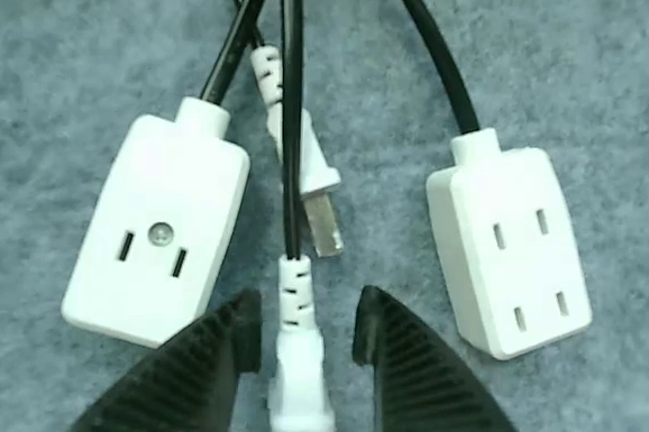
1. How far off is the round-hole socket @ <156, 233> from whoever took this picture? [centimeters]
Around 11.8 cm.
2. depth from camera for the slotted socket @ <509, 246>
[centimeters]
Around 13.0 cm.
